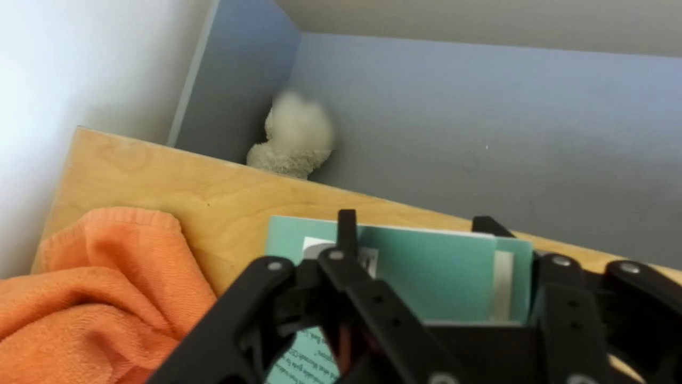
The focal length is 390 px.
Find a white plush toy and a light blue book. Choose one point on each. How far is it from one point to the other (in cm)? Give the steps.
White plush toy: at (294, 152), depth ≈ 45.4 cm
Light blue book: at (411, 260), depth ≈ 14.8 cm
Difference across the image ≈ 11.0 cm
Depth difference = 45.4 - 14.8 = 30.6 cm
Distance = √(difference across the image² + depth difference²) = √(11.0² + 30.6²) = 32.5 cm
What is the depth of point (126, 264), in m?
0.296
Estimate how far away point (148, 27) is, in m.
0.452
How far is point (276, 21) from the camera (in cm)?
50.3
